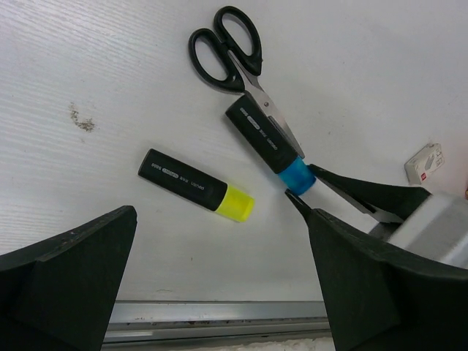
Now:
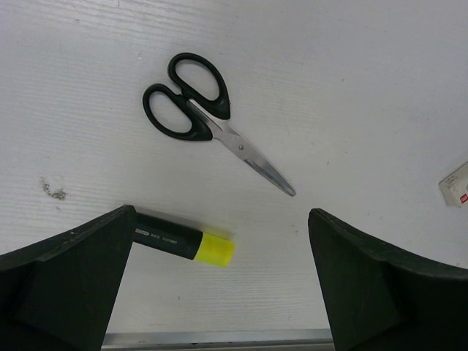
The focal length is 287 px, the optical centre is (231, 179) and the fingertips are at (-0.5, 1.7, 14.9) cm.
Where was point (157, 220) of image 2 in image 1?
[186, 165]
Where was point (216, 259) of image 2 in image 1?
[236, 214]
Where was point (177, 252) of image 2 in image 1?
[201, 202]
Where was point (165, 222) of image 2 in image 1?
[193, 169]
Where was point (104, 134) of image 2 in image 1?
[146, 68]
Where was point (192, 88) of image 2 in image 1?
[234, 40]
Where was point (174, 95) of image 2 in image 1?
[219, 42]
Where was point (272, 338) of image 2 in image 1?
[275, 312]
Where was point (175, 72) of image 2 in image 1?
[221, 22]
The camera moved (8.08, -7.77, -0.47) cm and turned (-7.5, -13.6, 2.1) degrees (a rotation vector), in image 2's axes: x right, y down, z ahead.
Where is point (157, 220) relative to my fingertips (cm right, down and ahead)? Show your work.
In image 1: (186, 165)
Lens distortion: small
Corrected for the turn = (186, 165) rotated by (7.5, 13.6, -2.1) degrees = (253, 127)
Shift in x = 253 - 157 = 96 px
Pixels from centre = 253 - 231 = 22 px
Depth = (focal length × move right - pixels from centre × move ahead) / shift = (287 × 8.08 - 22 × (-0.47)) / 96 = (2318.96 - (-10.34)) / 96 = 2329.3 / 96 = 24.3 cm
Right of the camera = (x - centre x) × depth / focal length = (157 - 231) × 24.3 / 287 = -6.3 cm
Down from the camera = (y - centre y) × depth / focal length = (220 - 179) × 24.3 / 287 = 3.5 cm
From the fingertips = (right, down, depth) - fingertips = (-6.3, 3.5, 24.3) - (-0.5, 1.7, 14.9) = (-5.8, 1.8, 9.4) cm
Between the fingers? no
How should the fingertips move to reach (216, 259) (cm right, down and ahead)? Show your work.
In image 1: (236, 214)
Lens distortion: small
Corrected for the turn = (236, 214) rotated by (7.5, 13.6, -2.1) degrees = (306, 175)
Shift in x = 306 - 216 = 90 px
Pixels from centre = 306 - 231 = 75 px
Depth = (focal length × move right - pixels from centre × move ahead) / shift = (287 × 8.08 - 75 × (-0.47)) / 90 = (2318.96 - (-35.25)) / 90 = 2354.21 / 90 = 26.2 cm
Right of the camera = (x - centre x) × depth / focal length = (216 - 231) × 26.2 / 287 = -1.4 cm
Down from the camera = (y - centre y) × depth / focal length = (259 - 179) × 26.2 / 287 = 7.3 cm
From the fingertips = (right, down, depth) - fingertips = (-1.4, 7.3, 26.2) - (-0.5, 1.7, 14.9) = (-0.9, 5.6, 11.3) cm
Between the fingers? no
